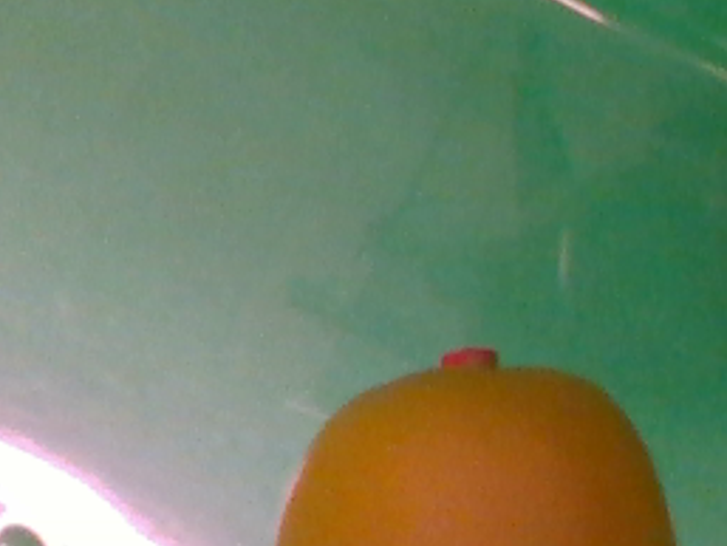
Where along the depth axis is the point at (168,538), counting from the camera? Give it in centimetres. From where the picture was taken, the point at (168,538) is about 27.1 cm away.
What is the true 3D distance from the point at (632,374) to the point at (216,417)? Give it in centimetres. distance from the point at (632,374) to the point at (216,417) is roughly 6.4 cm
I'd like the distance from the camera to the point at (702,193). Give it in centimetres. In camera coordinates, the point at (702,193) has a depth of 24.5 cm.
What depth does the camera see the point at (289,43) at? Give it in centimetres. Relative to the camera, the point at (289,43) sits at a depth of 25.4 cm.
